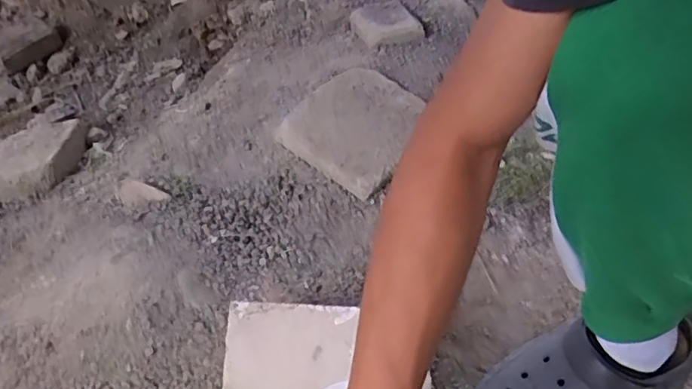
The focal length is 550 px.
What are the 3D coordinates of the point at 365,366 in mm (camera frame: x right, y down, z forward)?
(13, 118, 374)

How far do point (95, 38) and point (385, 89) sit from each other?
3.239 feet

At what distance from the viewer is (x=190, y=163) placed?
0.891 meters

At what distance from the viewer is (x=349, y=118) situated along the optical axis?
0.823 m

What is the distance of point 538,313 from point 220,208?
0.463 meters

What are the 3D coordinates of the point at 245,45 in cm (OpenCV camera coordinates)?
(-21.2, -31.4, 115.1)

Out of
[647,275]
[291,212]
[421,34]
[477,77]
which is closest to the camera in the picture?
[477,77]

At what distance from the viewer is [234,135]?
2.907 ft

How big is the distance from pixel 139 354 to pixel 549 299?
0.490 metres

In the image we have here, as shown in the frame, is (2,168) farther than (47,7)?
No

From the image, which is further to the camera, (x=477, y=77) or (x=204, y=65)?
(x=204, y=65)

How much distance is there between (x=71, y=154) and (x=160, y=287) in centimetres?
54.2

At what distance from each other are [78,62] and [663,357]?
56.24 inches

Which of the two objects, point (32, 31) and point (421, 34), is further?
point (32, 31)

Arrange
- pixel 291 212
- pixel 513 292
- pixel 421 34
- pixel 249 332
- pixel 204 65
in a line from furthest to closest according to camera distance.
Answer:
pixel 204 65, pixel 421 34, pixel 291 212, pixel 513 292, pixel 249 332

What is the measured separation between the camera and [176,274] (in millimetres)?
704

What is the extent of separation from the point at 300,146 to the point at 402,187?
0.464 meters

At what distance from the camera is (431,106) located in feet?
1.281

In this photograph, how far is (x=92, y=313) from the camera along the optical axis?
658 mm

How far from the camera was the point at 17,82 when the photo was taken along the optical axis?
53.87 inches

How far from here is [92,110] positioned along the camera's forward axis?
4.109ft

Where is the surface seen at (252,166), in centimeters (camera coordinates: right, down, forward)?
(-14.3, -4.2, 83.8)

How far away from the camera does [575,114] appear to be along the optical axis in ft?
0.926
